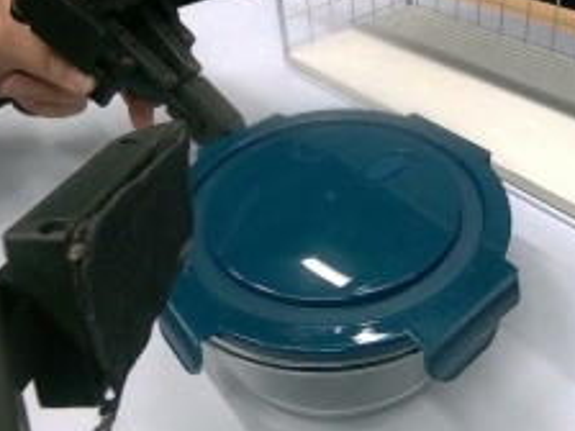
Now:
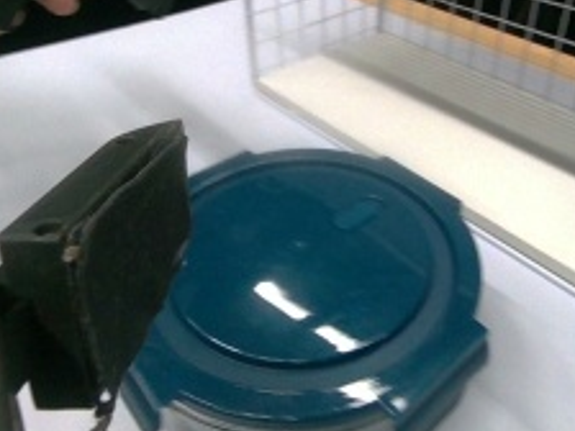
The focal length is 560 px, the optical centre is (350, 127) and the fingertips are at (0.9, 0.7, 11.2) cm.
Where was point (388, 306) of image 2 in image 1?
[418, 249]
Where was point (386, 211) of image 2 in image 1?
[415, 163]
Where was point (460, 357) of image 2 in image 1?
[490, 294]
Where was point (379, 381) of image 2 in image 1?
[409, 316]
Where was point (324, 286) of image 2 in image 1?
[354, 231]
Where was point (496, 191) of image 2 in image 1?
[528, 148]
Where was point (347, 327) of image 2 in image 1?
[377, 268]
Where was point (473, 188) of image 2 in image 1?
[504, 145]
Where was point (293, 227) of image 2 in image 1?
[324, 179]
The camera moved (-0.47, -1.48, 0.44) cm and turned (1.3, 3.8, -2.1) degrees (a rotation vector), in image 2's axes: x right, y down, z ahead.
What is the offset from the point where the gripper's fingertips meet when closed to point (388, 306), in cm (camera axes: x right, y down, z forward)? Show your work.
In image 1: (418, 249)
Lens distortion: small
Without the rotation = (418, 249) rotated by (-1.3, -3.8, 2.1) degrees = (376, 263)
Parallax in y = 263 − 306 = -43 px
Pixels from centre = 263 − 127 = 136 px
Depth = (focal length × move down − pixels from centre × move ahead) / parallax = (560 × (-1.48) − 136 × 0.44) / (-43) = (-828.8 − 59.84) / (-43) = -888.64 / (-43) = 20.7 cm
Right of the camera = (x − centre x) × depth / focal length = (388 − 350) × 20.7 / 560 = 1.4 cm
Down from the camera = (y − centre y) × depth / focal length = (306 − 127) × 20.7 / 560 = 6.6 cm
From the fingertips = (right, down, depth) − fingertips = (1.4, 6.6, 20.7) − (0.9, 0.7, 11.2) = (0.5, 5.9, 9.5) cm
If I closed now, would that point be between the fingertips? no
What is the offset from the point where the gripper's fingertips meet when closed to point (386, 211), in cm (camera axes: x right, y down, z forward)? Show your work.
In image 1: (415, 163)
Lens distortion: small
Without the rotation = (415, 163) rotated by (-1.3, -3.8, 2.1) degrees = (376, 177)
Parallax in y = 177 − 211 = -34 px
Pixels from centre = 177 − 127 = 50 px
Depth = (focal length × move down − pixels from centre × move ahead) / parallax = (560 × (-1.48) − 50 × 0.44) / (-34) = (-828.8 − 22) / (-34) = -850.8 / (-34) = 25.0 cm
Right of the camera = (x − centre x) × depth / focal length = (386 − 350) × 25.0 / 560 = 1.6 cm
Down from the camera = (y − centre y) × depth / focal length = (211 − 127) × 25.0 / 560 = 3.8 cm
From the fingertips = (right, down, depth) − fingertips = (1.6, 3.8, 25.0) − (0.9, 0.7, 11.2) = (0.7, 3.1, 13.8) cm
If I closed now, would that point be between the fingertips? no
